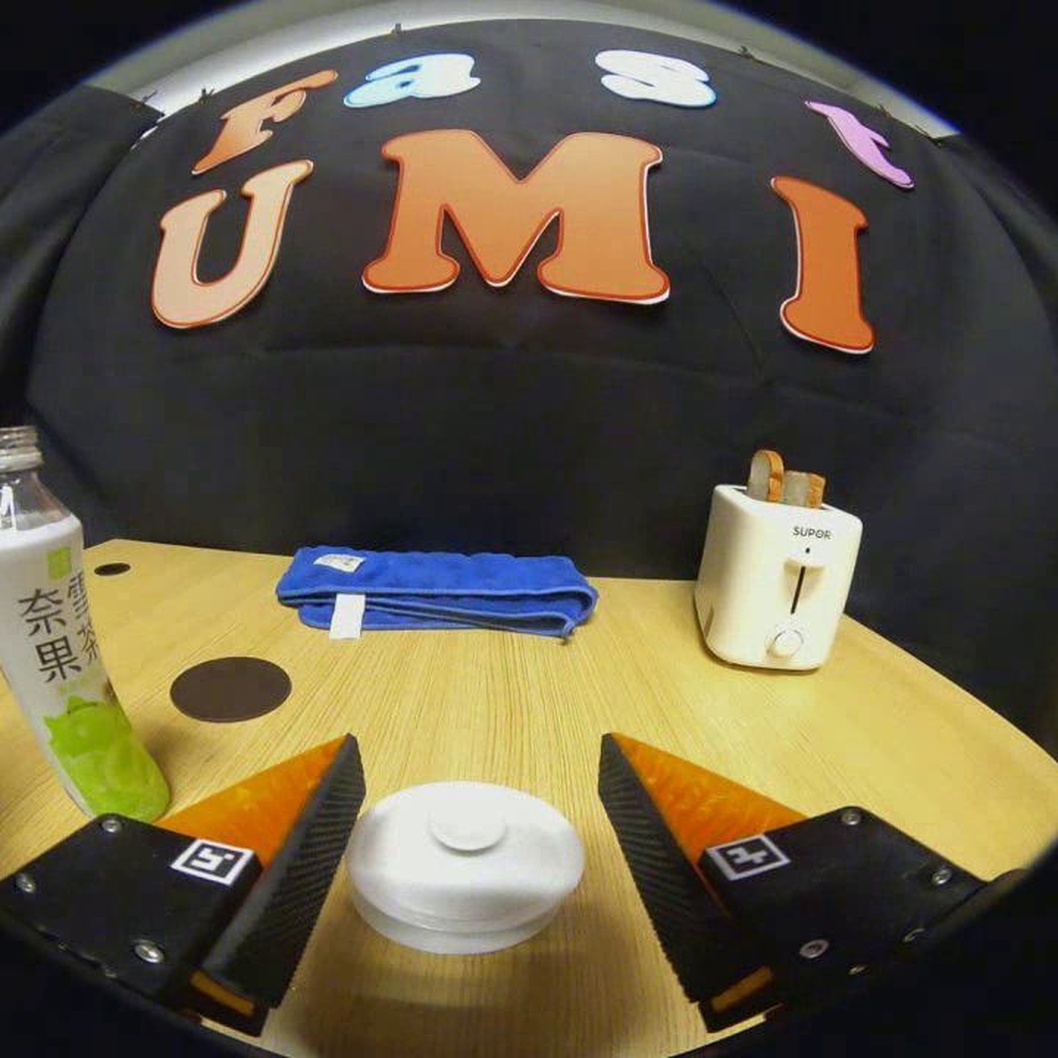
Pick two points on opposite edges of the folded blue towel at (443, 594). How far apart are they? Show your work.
Physical size ≈ 37.2 cm
Edge pixels: (275, 588), (597, 601)
Apparent size = √((597 − 275)² + (601 − 588)²) = 322 px
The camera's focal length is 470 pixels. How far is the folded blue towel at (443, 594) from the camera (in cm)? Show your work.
Depth = focal length × physical size / apparent size = 470 × 37.2 / 322 = 54.3 cm
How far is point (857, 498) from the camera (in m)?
0.54
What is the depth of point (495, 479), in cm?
62.4
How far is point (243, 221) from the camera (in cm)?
47.1
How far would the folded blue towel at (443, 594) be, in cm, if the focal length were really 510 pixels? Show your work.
Depth = focal length × physical size / apparent size = 510 × 37.2 / 322 = 58.9 cm
